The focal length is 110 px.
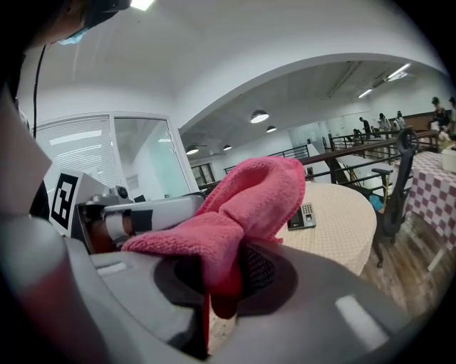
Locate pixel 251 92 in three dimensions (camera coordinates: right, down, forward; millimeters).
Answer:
(929, -3669, 3670)

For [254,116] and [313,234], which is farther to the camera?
[254,116]

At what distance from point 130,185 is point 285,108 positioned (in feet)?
25.030

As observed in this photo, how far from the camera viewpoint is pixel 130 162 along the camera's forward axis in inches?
48.40

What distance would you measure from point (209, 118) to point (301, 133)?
6.087m

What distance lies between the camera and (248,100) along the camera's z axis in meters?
4.122

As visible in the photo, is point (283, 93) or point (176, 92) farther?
point (283, 93)

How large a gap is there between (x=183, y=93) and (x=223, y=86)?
98.4cm

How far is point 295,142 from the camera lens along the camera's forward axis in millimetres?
6496

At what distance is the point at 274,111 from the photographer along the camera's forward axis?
5.471 m

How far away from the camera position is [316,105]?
4524 mm

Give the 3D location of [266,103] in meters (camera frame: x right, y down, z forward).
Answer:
(1.917, -3.990, 4.648)

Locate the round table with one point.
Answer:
(342, 239)

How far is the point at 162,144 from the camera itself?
1777 millimetres

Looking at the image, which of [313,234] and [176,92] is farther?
[176,92]

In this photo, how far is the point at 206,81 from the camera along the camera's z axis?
1.458m

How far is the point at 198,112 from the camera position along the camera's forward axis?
1650mm

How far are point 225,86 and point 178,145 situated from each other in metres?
1.312
